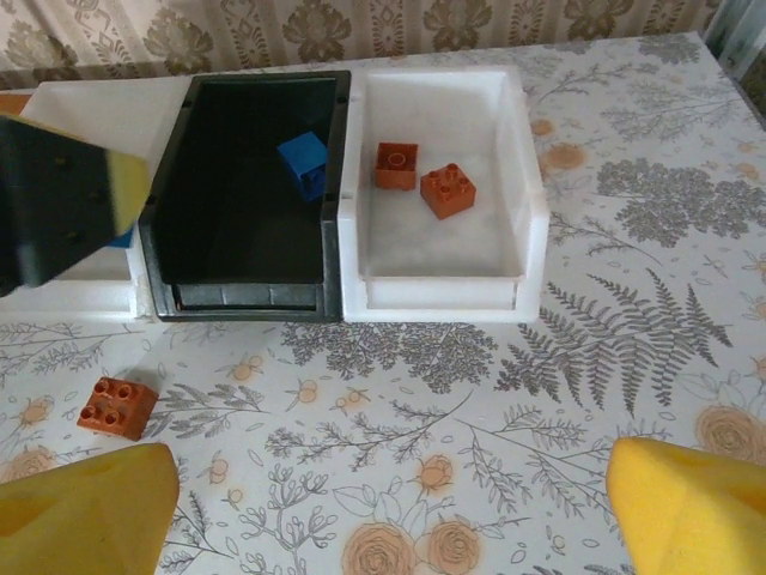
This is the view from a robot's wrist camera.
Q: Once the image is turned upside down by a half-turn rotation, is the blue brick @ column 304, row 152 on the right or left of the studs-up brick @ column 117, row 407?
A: left
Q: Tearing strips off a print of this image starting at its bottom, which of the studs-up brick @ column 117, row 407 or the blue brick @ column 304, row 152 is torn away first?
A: the studs-up brick
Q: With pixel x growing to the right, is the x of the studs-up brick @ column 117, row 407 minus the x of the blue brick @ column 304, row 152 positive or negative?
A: negative
